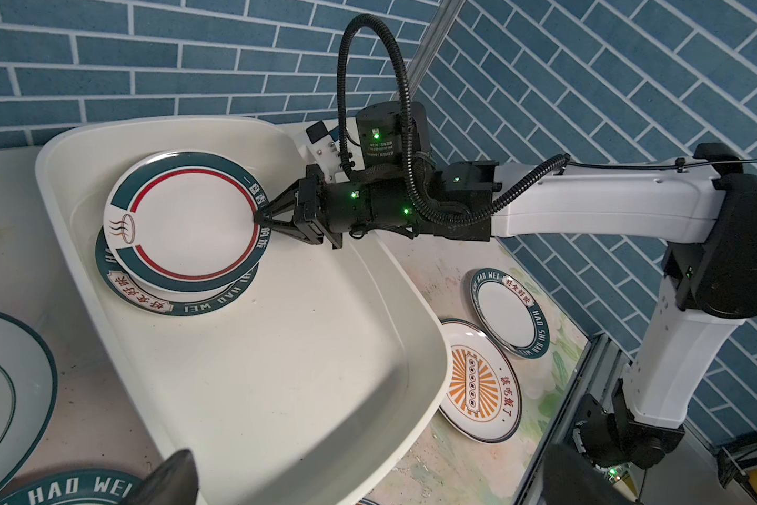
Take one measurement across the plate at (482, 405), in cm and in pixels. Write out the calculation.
Physical size ~ 16.7 cm
Edges: (479, 441), (482, 330)
Size in pixels = sqrt((482 - 479)**2 + (441 - 330)**2) = 111 px
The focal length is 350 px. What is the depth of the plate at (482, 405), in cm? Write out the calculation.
Depth = focal length * physical size / size in pixels = 350 * 16.7 / 111 = 52.7 cm
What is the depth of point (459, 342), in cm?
57.2
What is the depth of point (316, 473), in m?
0.372
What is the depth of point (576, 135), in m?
0.730
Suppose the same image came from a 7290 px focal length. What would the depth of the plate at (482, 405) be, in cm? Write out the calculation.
Depth = focal length * physical size / size in pixels = 7290 * 16.7 / 111 = 1096.8 cm
